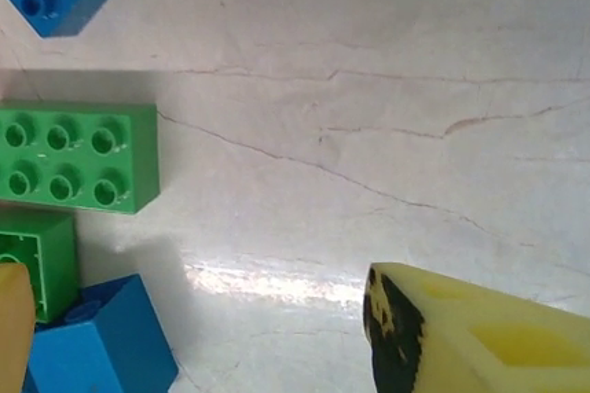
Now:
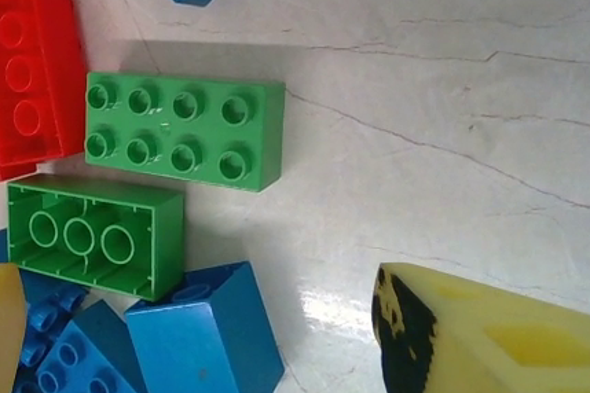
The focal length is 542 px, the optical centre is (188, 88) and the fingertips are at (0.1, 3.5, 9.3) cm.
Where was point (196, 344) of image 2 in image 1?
[86, 361]
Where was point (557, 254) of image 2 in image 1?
[397, 248]
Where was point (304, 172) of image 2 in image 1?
[181, 188]
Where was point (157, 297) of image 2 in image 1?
[51, 318]
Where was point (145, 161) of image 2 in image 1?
[26, 192]
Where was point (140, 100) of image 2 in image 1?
[17, 134]
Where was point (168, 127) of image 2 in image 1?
[45, 157]
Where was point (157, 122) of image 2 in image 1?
[34, 154]
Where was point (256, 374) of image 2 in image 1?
[149, 379]
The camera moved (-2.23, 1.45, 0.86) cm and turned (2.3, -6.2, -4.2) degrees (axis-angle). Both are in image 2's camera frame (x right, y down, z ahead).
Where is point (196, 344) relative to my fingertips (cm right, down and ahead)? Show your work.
In image 1: (86, 361)
Lens distortion: small
With the camera's turn undone = (86, 361) rotated by (-2.3, 6.2, 4.2) degrees = (124, 378)
Parallax in x = 124 - 196 = -72 px
Pixels from centre = 124 - 188 = -64 px
Depth = (focal length * move right - pixels from centre * move ahead) / parallax = (542 * (-2.23) - (-64) * 0.86) / (-72) = (-1208.66 - (-55.04)) / (-72) = -1153.62 / (-72) = 16.0 cm
Right of the camera = (x - centre x) * depth / focal length = (196 - 188) * 16.0 / 542 = 0.2 cm
Down from the camera = (y - centre y) * depth / focal length = (344 - 88) * 16.0 / 542 = 7.6 cm
From the fingertips = (right, down, depth) - fingertips = (0.2, 7.6, 16.0) - (0.1, 3.5, 9.3) = (0.1, 4.1, 6.7) cm
Would closing now pinch that exact spot? no
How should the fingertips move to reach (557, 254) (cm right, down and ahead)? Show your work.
In image 1: (397, 248)
Lens distortion: small
With the camera's turn undone = (397, 248) rotated by (-2.3, 6.2, 4.2) degrees = (457, 299)
Parallax in x = 457 - 557 = -100 px
Pixels from centre = 457 - 188 = 269 px
Depth = (focal length * move right - pixels from centre * move ahead) / parallax = (542 * (-2.23) - 269 * 0.86) / (-100) = (-1208.66 - 231.34) / (-100) = -1440 / (-100) = 14.4 cm
Right of the camera = (x - centre x) * depth / focal length = (557 - 188) * 14.4 / 542 = 9.8 cm
Down from the camera = (y - centre y) * depth / focal length = (254 - 88) * 14.4 / 542 = 4.4 cm
From the fingertips = (right, down, depth) - fingertips = (9.8, 4.4, 14.4) - (0.1, 3.5, 9.3) = (9.7, 0.9, 5.1) cm
Would closing now pinch that exact spot? no
